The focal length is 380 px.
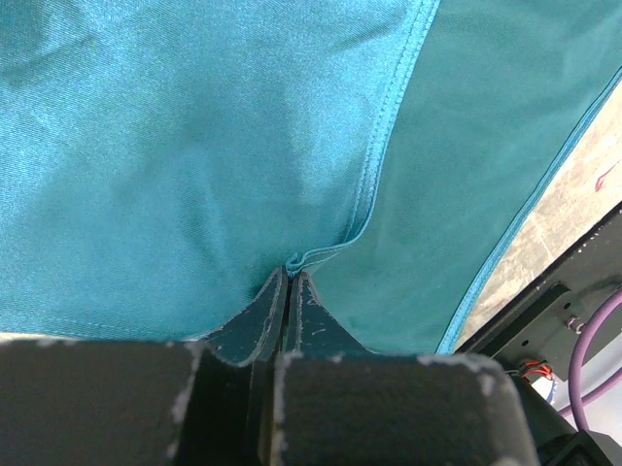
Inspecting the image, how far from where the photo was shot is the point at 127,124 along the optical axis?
147mm

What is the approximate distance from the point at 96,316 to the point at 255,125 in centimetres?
11.6

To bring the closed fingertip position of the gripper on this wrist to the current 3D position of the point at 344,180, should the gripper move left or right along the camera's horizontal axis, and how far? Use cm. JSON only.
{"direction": "right", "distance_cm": 2.3}

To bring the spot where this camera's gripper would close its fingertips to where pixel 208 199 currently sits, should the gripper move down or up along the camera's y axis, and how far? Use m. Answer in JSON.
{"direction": "up", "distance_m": 0.034}

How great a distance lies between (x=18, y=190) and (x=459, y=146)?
0.200 metres

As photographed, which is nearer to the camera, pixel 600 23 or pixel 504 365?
pixel 600 23

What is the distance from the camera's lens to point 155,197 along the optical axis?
0.536 feet

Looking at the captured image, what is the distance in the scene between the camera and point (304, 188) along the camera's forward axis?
18.1 cm

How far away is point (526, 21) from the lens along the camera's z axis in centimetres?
17.7

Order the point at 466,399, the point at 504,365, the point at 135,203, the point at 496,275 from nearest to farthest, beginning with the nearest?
the point at 466,399 < the point at 135,203 < the point at 496,275 < the point at 504,365

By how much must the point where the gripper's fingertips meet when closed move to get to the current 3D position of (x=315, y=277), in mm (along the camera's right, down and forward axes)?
(9, 5, 58)

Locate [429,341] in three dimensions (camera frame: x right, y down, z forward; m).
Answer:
(0.081, 0.072, 0.258)

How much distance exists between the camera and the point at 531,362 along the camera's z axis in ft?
0.965

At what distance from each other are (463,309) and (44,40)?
0.842ft

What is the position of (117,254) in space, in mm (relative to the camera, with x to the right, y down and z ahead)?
(-86, 9, 170)

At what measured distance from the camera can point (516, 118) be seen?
0.658ft

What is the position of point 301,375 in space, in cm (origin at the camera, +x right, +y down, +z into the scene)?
(-0.1, 1.2, 3.2)

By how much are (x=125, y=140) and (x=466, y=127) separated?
0.527 ft

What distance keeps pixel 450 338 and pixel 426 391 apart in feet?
0.807

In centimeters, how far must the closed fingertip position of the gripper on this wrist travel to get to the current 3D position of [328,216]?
5.3

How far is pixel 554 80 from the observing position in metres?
0.196

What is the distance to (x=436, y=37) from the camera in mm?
168

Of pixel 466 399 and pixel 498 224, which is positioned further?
pixel 498 224

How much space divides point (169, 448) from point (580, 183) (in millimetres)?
279

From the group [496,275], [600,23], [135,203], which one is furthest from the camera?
[496,275]

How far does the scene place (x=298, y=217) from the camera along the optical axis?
7.35 inches

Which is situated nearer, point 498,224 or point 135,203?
point 135,203
